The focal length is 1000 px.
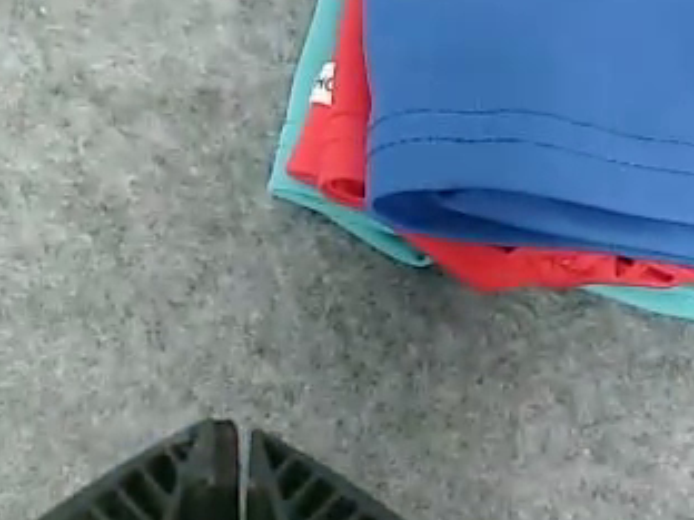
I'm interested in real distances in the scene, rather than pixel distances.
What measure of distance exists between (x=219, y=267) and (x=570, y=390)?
0.310 ft

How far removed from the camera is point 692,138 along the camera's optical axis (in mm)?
213

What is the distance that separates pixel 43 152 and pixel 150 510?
0.493 ft

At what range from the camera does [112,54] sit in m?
0.258

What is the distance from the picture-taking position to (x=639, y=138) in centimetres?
21.0

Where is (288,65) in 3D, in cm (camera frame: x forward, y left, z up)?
(26.6, 1.6, 5.2)

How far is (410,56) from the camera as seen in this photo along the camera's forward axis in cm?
20.9

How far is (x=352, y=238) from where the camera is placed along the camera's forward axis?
25.7cm

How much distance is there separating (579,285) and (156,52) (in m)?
0.122

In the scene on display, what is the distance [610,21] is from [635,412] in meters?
0.100

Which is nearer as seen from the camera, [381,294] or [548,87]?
[548,87]

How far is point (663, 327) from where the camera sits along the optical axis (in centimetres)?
26.7

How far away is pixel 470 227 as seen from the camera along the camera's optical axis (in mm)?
211

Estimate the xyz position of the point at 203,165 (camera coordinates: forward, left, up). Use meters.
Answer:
(0.254, 0.037, 0.024)

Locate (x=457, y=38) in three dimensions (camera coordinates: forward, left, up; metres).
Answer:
(0.211, -0.023, 0.046)

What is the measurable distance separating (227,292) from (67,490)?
0.060 meters

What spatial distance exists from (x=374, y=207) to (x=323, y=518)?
0.330ft

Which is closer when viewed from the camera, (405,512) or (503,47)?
(503,47)

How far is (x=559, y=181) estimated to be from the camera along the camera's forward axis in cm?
20.1

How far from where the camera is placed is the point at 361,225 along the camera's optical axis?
9.85 inches
